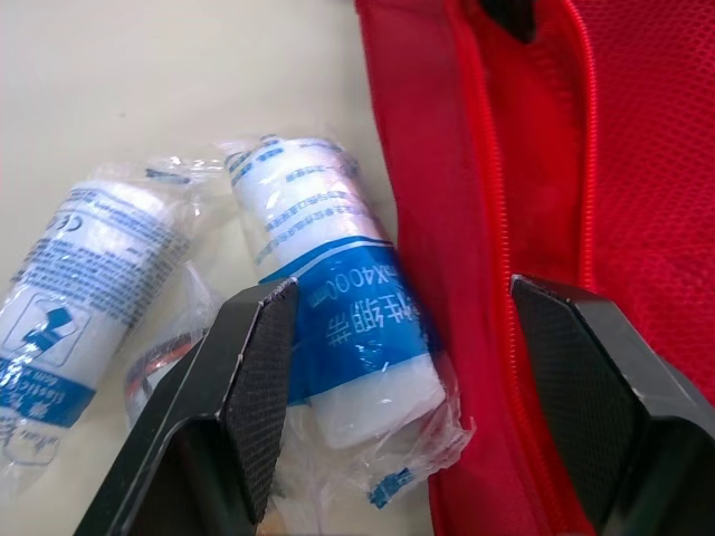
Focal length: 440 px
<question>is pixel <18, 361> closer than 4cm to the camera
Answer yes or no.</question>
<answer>no</answer>
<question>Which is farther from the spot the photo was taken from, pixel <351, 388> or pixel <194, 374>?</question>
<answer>pixel <351, 388></answer>
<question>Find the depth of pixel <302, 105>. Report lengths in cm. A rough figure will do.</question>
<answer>16cm</answer>
